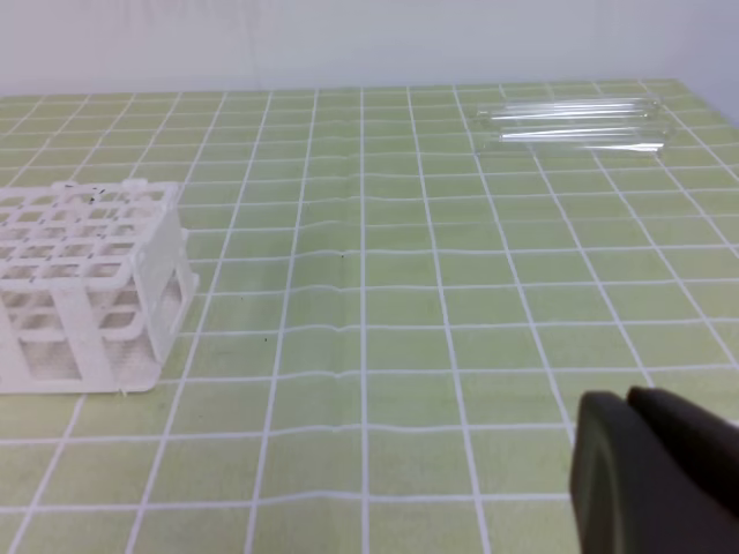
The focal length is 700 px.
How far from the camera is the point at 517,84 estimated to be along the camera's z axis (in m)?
0.738

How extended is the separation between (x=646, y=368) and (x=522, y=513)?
121 millimetres

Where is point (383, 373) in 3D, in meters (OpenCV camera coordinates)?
(0.014, 0.040, 0.367)

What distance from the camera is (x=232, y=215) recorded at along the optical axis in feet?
1.684

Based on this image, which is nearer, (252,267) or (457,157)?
(252,267)

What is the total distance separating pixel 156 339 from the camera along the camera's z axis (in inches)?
14.39

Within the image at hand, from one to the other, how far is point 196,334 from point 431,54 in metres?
0.460

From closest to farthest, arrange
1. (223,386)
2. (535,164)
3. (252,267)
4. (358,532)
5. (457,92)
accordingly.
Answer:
(358,532)
(223,386)
(252,267)
(535,164)
(457,92)

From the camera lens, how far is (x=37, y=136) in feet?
2.136

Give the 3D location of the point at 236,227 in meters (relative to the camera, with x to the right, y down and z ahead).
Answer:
(-0.086, -0.049, 0.498)

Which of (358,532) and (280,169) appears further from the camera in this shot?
(280,169)

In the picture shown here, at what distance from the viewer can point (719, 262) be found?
44.9 centimetres

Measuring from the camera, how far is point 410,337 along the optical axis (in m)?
0.391

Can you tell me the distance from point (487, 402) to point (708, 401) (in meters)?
0.107

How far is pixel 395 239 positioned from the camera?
480 millimetres

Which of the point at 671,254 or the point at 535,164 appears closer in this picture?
the point at 671,254

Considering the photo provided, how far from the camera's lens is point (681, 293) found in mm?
422

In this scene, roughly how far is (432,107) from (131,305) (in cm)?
42.6

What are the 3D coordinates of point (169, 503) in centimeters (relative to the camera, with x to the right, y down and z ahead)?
(-8.0, 8.8, 30.2)

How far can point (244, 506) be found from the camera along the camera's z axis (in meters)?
0.300

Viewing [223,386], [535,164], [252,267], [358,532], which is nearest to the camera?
[358,532]

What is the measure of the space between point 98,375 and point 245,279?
0.115 metres

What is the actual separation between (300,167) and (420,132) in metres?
0.126
